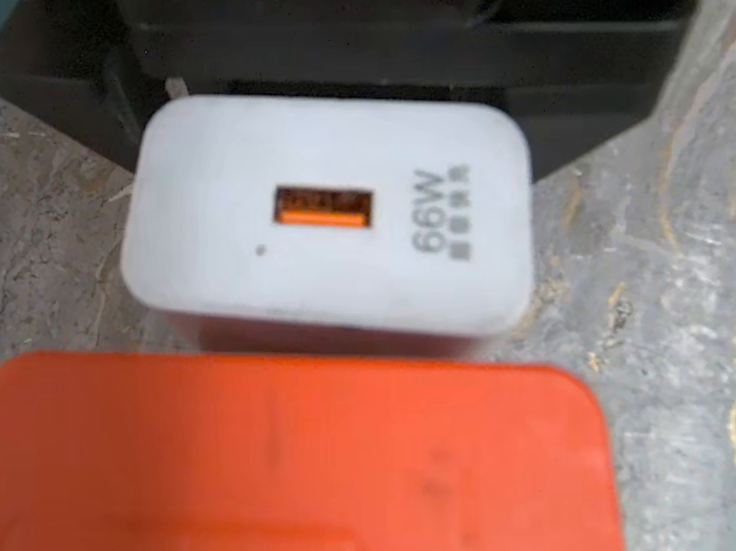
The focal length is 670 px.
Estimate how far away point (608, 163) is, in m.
0.173
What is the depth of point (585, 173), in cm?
17.3
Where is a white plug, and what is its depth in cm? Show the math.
Location: (325, 215)
Edges: (127, 219), (531, 233)
Apparent size = √((531 - 127)² + (233 - 219)²) = 404 px
Real size ≈ 4.7 cm
Distance = focal length · real size / apparent size = 670 · 4.7 / 404 = 7.8 cm
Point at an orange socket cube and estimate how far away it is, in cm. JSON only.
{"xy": [283, 507], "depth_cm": 5.9}
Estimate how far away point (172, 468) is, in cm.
6.1
